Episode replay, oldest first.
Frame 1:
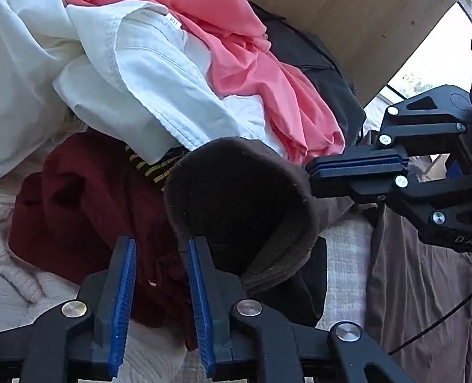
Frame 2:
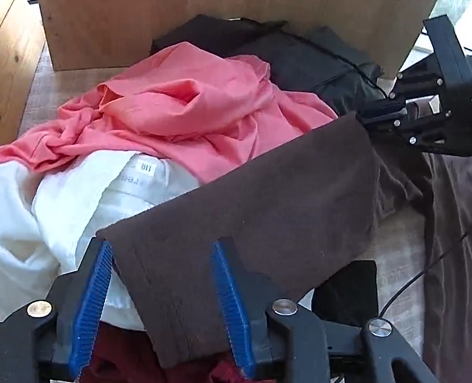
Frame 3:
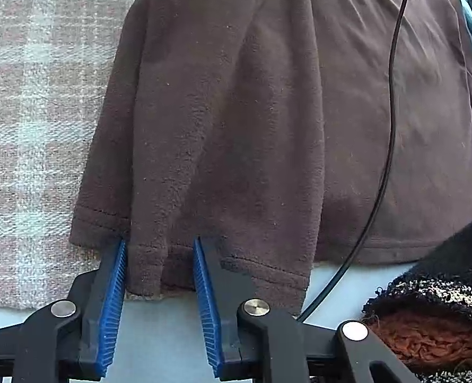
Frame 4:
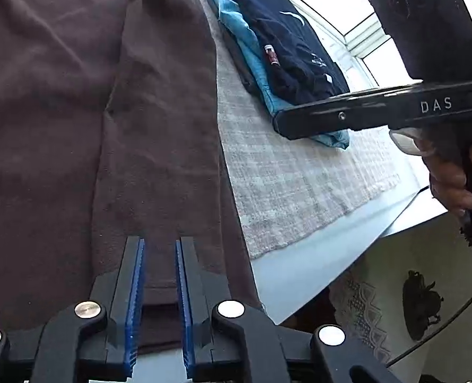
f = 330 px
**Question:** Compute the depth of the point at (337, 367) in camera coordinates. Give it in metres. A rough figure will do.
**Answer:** 0.06 meters.

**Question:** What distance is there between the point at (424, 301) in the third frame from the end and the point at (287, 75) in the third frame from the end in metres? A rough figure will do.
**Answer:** 0.34 meters.

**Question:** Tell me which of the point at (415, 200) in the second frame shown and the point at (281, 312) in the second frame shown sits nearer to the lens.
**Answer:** The point at (281, 312) in the second frame shown.

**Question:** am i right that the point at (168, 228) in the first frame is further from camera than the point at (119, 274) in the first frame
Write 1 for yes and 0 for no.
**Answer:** 1

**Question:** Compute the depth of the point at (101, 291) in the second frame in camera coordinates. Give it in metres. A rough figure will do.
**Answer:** 0.10 meters.

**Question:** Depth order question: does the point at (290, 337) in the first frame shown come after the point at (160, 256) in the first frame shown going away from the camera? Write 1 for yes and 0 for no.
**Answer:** 0

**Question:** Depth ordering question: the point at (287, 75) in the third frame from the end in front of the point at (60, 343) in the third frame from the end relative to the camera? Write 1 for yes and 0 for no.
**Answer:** 0

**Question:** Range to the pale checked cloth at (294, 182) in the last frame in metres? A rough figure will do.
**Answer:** 0.40 meters.

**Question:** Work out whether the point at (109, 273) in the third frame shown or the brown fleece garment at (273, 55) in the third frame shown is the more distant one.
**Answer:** The brown fleece garment at (273, 55) in the third frame shown.

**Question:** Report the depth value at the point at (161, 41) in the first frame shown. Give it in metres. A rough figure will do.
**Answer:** 0.17 meters.

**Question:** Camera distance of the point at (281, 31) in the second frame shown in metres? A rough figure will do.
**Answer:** 0.36 meters.

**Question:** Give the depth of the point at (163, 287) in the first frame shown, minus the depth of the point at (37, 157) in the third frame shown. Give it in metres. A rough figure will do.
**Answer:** 0.05 meters.

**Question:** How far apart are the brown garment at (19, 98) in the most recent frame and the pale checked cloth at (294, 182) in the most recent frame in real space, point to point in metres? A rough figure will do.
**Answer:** 0.31 meters.

